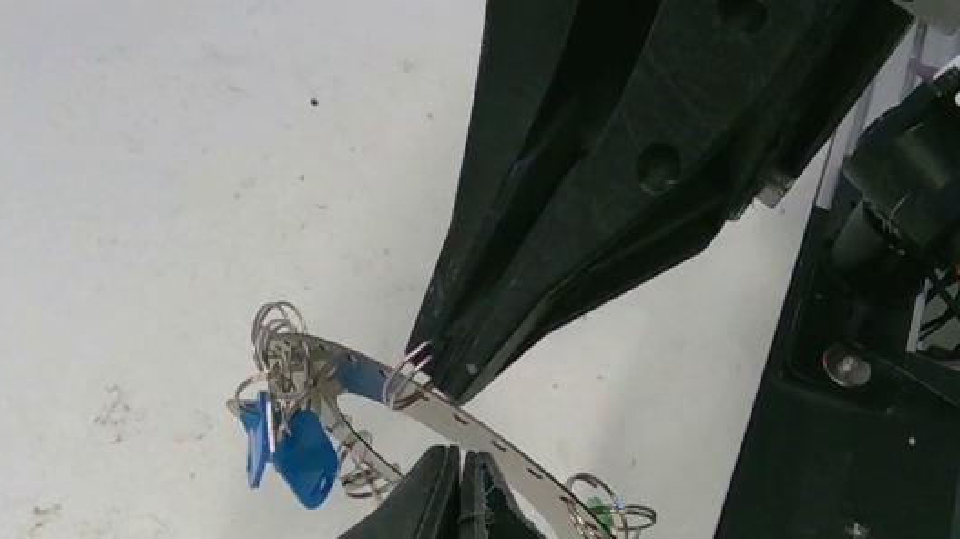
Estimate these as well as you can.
Q: need width of the blue tag at (303,454)
I need it in metres.
A: 0.019
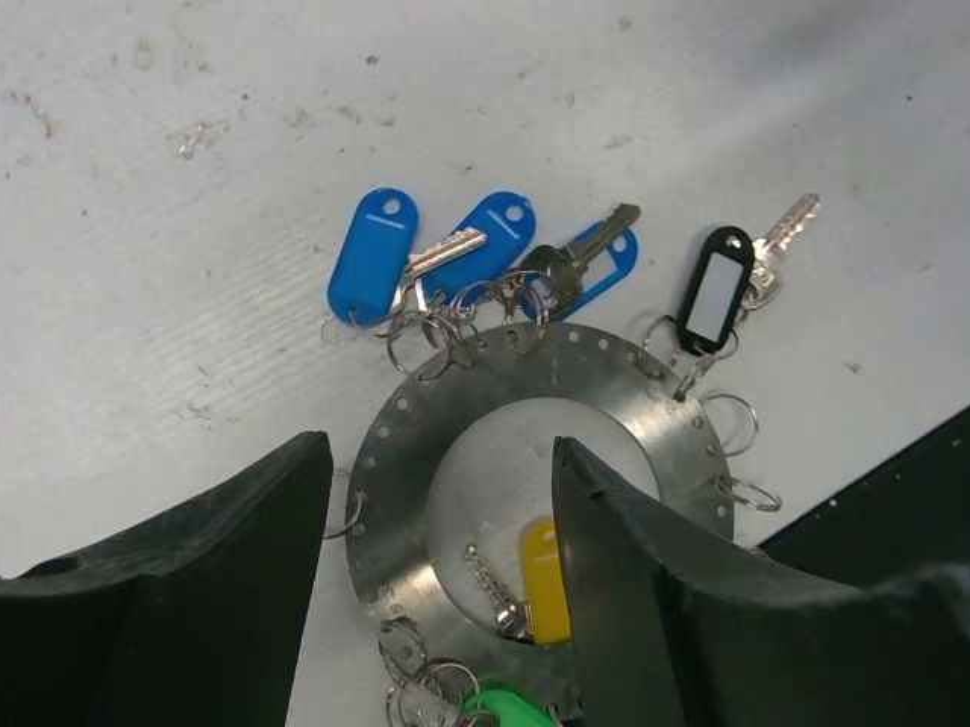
Q: need width of the black-tagged key
I need it in metres.
A: 0.020
